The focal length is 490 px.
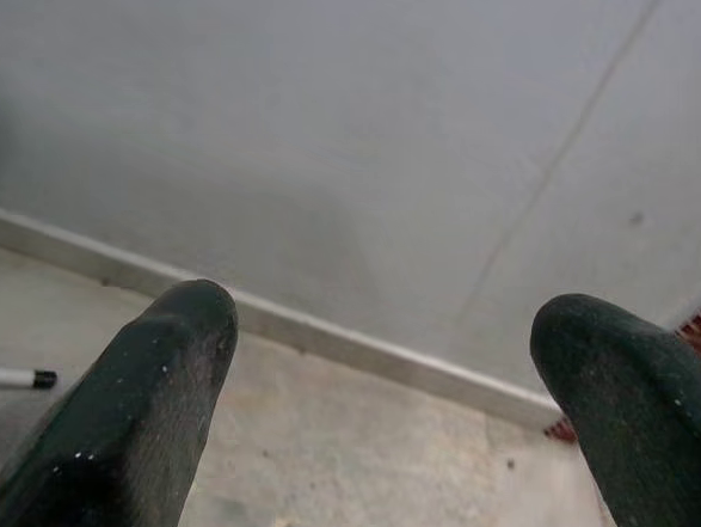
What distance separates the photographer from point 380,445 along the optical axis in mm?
819

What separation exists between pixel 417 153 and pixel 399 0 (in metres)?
0.175

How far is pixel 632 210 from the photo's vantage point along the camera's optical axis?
0.613 m

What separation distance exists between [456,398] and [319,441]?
0.281 meters

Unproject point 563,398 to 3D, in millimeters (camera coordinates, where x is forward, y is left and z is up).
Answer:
(91, -40, -26)

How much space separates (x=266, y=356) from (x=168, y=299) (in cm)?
80.6

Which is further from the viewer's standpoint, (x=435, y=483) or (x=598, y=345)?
(x=435, y=483)

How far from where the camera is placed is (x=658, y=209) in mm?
605

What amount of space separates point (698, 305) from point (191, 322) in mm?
788

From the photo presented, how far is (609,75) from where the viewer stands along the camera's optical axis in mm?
516

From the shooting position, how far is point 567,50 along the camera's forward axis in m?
0.507

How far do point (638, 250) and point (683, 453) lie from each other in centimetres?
68.2

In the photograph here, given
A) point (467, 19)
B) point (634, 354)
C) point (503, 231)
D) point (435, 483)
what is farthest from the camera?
point (435, 483)

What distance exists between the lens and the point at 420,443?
84.1 centimetres

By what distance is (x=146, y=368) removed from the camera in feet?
0.212

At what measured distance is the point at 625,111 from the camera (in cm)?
53.7

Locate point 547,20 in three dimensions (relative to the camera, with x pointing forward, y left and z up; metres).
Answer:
(0.492, -0.202, 0.249)

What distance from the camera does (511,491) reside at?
83.4 cm

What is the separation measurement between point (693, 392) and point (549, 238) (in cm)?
64.4

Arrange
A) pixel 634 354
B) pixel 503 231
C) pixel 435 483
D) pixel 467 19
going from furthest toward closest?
pixel 435 483, pixel 503 231, pixel 467 19, pixel 634 354

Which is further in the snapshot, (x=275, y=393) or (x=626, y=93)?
(x=275, y=393)

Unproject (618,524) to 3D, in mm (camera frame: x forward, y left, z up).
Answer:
(76, -42, -41)
